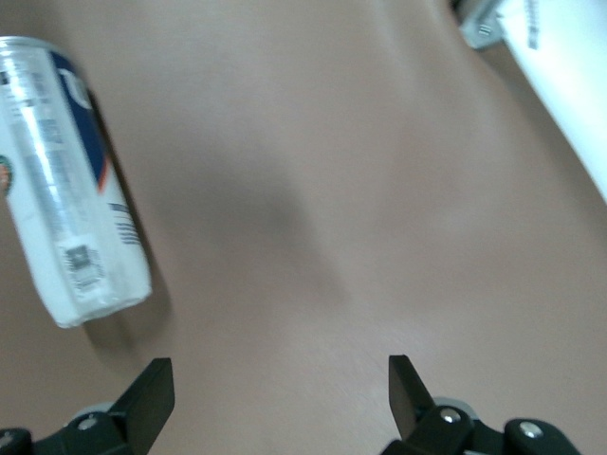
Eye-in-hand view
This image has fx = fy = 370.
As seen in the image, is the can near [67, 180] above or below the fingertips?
above
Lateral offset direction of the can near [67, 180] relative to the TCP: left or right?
left
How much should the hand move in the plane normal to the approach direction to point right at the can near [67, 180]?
left: 164 mm; up: 83 mm
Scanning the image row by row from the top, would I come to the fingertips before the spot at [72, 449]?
yes
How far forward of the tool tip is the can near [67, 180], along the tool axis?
approximately 117 mm
